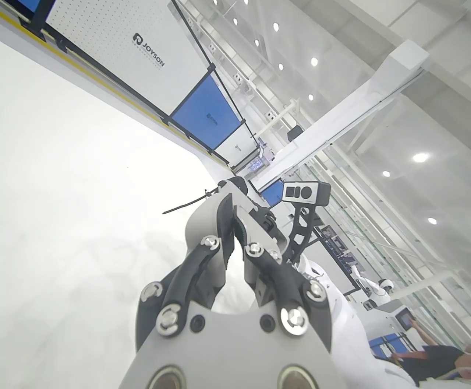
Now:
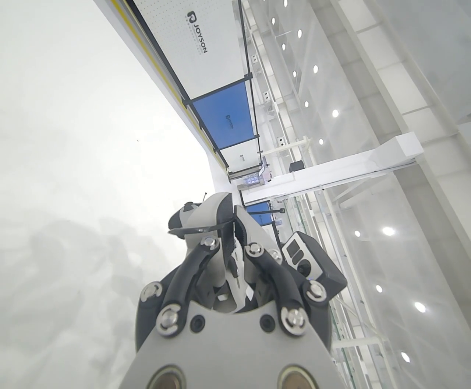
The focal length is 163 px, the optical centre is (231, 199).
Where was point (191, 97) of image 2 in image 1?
[169, 113]
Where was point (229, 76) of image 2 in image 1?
[193, 76]
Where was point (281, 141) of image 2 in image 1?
[270, 115]
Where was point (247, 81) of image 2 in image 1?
[212, 73]
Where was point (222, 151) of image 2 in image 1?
[217, 150]
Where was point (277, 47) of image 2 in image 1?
[229, 25]
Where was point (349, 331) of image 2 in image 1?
[415, 275]
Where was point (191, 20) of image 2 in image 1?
[138, 42]
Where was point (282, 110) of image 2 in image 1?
[258, 84]
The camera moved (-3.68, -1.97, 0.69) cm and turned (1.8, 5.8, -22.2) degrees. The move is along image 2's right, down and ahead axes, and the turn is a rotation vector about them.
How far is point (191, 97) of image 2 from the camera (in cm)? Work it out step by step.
Same point in image 1: (169, 113)
Lens distortion: small
Without the rotation = (169, 113) rotated by (-1.8, -5.8, 22.2) degrees = (189, 96)
Disparity in x = 189 - 191 = -2 px, too small to triangulate
Estimated depth ~ 182.3 cm
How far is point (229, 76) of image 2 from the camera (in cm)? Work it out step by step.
Same point in image 1: (193, 76)
Lens distortion: small
Without the rotation = (193, 76) rotated by (-1.8, -5.8, 22.2) degrees = (225, 74)
Disparity in x = 225 - 229 = -4 px, too small to triangulate
Estimated depth ~ 170.0 cm
